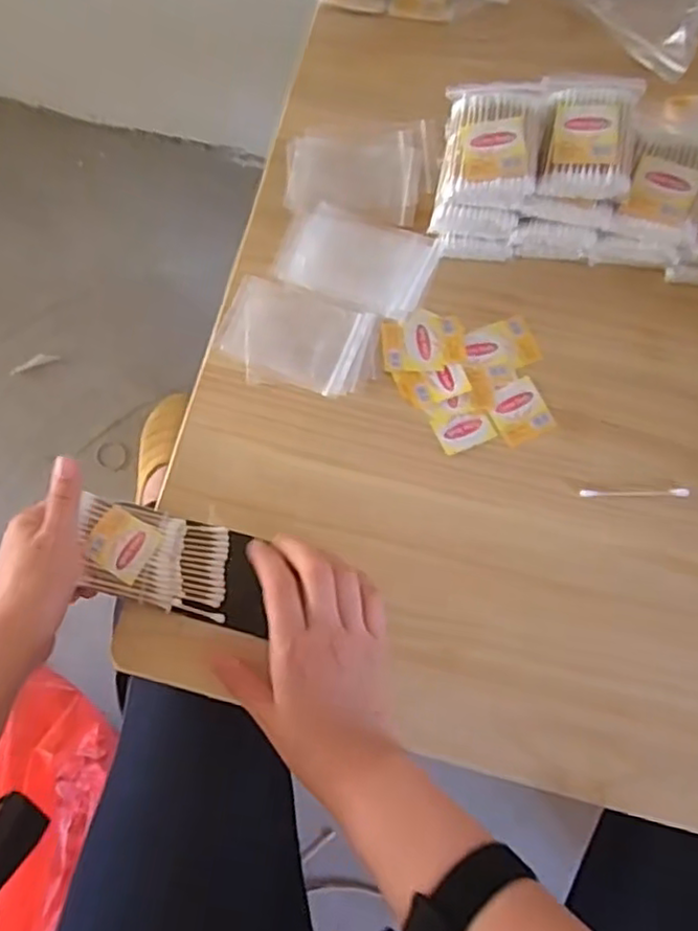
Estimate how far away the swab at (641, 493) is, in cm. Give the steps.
Opposite edges: (578, 492), (690, 492)
Real span ≈ 7.6 cm
Apparent span = 690 - 578 = 112 px
Focal length ≈ 690 px
Depth = focal length × real span / apparent span = 690 × 7.6 / 112 = 46.8 cm
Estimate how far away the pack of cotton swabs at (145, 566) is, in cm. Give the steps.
Opposite edges: (82, 539), (225, 577)
Real span ≈ 9.7 cm
Apparent span = √((225 - 82)² + (577 - 539)²) = 148 px
Depth = focal length × real span / apparent span = 690 × 9.7 / 148 = 45.2 cm
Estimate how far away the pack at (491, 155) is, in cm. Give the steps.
Opposite edges: (491, 85), (491, 207)
Real span ≈ 8.1 cm
Apparent span = 207 - 85 = 122 px
Depth = focal length × real span / apparent span = 690 × 8.1 / 122 = 45.8 cm
